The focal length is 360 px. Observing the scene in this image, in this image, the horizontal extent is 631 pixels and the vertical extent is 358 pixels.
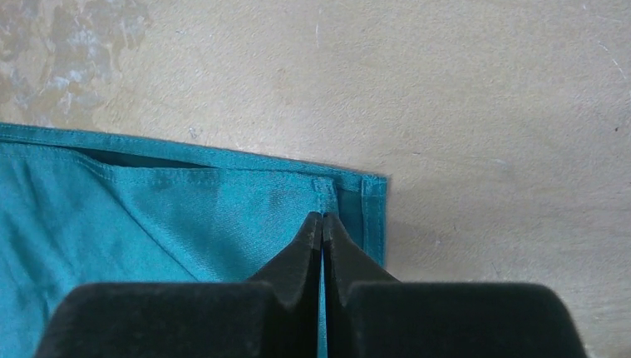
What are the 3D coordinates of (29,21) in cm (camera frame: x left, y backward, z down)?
(14.6, -18.7, -8.0)

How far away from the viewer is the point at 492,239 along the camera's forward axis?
142 mm

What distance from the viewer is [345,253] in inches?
3.81

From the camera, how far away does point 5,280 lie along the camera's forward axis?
22.4 cm

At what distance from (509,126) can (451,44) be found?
0.04 m

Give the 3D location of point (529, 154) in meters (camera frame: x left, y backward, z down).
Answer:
(-0.081, -0.133, -0.009)

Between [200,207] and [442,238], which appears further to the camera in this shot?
[200,207]

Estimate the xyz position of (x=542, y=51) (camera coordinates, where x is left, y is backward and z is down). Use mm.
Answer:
(-82, -126, -46)

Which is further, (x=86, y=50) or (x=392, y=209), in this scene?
(x=86, y=50)

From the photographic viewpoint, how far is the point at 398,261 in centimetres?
15.4

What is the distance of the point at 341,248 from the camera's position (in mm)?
101

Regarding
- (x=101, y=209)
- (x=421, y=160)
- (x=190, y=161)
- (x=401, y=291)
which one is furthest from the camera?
(x=101, y=209)

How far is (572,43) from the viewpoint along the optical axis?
0.12 meters

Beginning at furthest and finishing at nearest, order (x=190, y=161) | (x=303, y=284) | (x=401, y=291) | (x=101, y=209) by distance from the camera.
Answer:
1. (x=101, y=209)
2. (x=190, y=161)
3. (x=303, y=284)
4. (x=401, y=291)

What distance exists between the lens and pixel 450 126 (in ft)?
0.46

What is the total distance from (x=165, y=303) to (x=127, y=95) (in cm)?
17.3

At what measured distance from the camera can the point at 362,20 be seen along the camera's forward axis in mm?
142

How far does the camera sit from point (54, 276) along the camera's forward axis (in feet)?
0.70

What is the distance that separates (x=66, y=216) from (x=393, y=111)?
0.19 m

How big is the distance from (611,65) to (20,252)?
1.000 ft

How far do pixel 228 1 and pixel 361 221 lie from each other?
0.11 meters

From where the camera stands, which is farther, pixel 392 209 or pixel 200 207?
pixel 200 207

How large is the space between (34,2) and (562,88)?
0.801 ft
